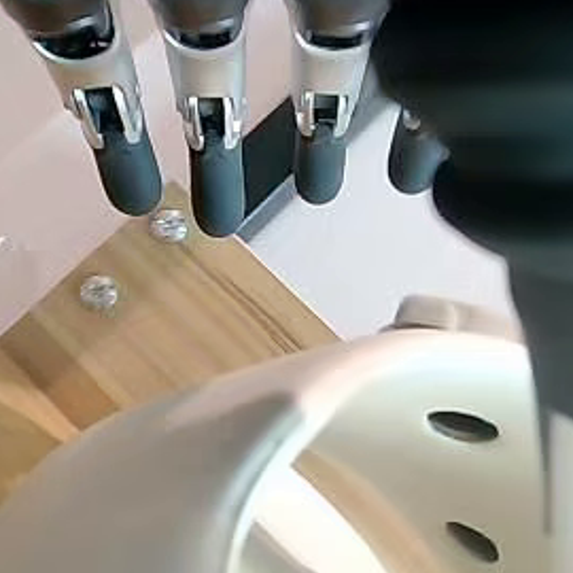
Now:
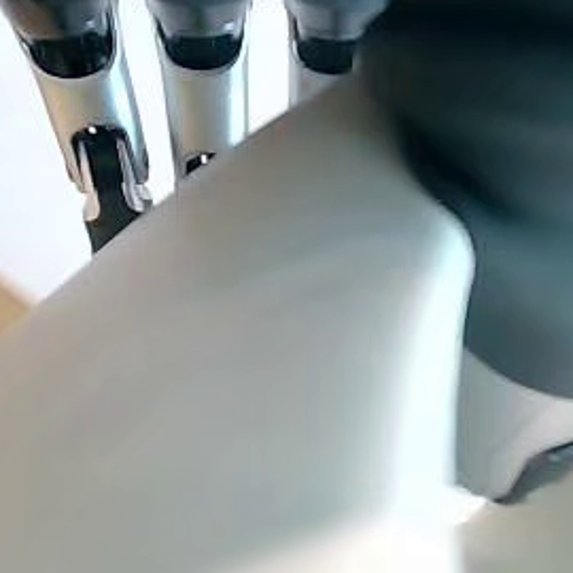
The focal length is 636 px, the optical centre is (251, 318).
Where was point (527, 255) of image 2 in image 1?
moved
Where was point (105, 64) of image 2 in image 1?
on the gripper
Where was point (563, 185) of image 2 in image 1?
moved
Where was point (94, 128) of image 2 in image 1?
on the gripper
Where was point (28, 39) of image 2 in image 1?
on the gripper
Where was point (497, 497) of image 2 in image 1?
on the gripper
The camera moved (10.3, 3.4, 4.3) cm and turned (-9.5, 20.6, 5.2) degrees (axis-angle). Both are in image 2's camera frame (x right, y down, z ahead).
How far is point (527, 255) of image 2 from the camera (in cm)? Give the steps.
Same point in image 1: it moved, so can't triangulate
Depth by eye ≈ 5.0 cm
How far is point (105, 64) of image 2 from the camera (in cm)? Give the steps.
Same point in image 1: it moves with the camera, so can't triangulate
Depth by eye ≈ 10.3 cm
